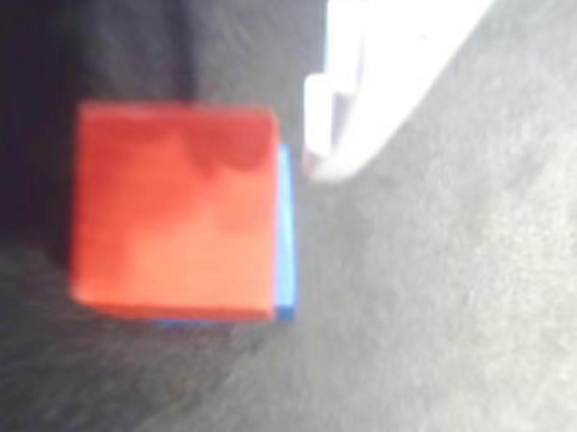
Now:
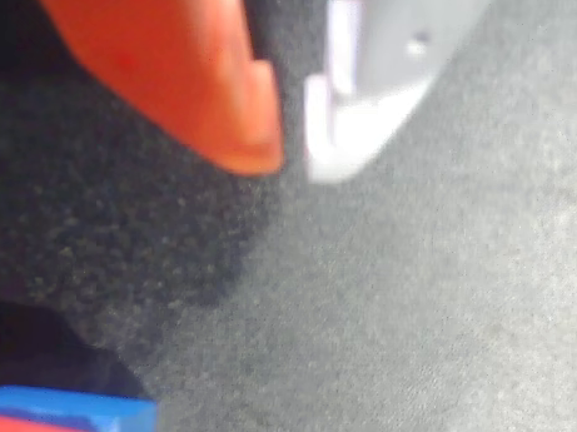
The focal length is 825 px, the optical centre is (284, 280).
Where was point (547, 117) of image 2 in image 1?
out of view
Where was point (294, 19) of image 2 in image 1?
out of view
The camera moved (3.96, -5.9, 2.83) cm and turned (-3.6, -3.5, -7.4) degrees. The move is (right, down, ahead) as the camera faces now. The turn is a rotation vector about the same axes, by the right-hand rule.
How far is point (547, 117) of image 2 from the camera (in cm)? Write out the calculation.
Match in image 1: out of view, so can't triangulate
Depth by eye: about 17.0 cm
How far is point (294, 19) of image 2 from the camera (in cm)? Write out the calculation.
Match in image 1: out of view, so can't triangulate
Depth by eye: about 17.7 cm
